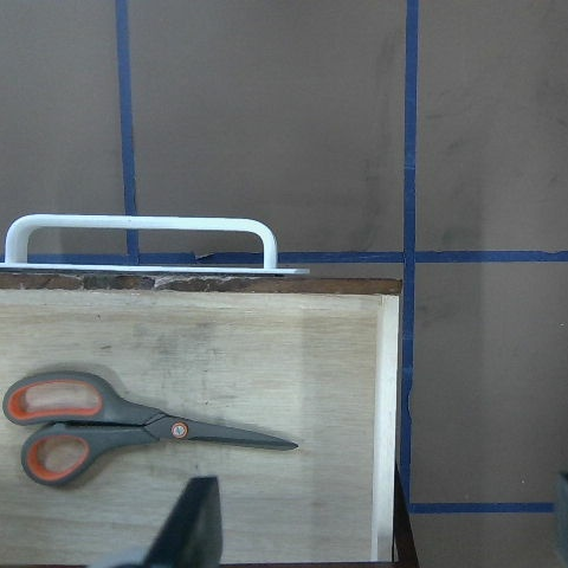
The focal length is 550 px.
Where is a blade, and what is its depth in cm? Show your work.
Pixel: (172, 426)
Edges: (147, 425), (282, 439)
Size in pixels = √((282 − 147)² + (439 − 425)²) = 136 px
True size ≈ 9.2 cm
Distance = focal length × true size ÷ size in pixels = 550 × 9.2 ÷ 136 = 37.2 cm
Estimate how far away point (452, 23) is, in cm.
45.7
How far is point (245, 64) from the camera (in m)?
0.46
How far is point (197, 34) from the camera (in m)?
0.46
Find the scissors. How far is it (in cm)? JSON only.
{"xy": [88, 420], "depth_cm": 36.8}
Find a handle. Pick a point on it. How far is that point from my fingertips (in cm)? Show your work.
Where the fingertips would meet: at (383, 486), depth ≈ 16.0 cm
Handle: at (70, 395), depth ≈ 37.0 cm
Ahead = object depth − fingertip depth = 37.0 − 16.0 = 21.0 cm
Right of the fingertips ≈ -19.8 cm
Down from the fingertips ≈ 1.8 cm
Distance = √(ahead² + right² + down²) = √(21.0² + (-19.8)² + 1.8²) = 28.9 cm
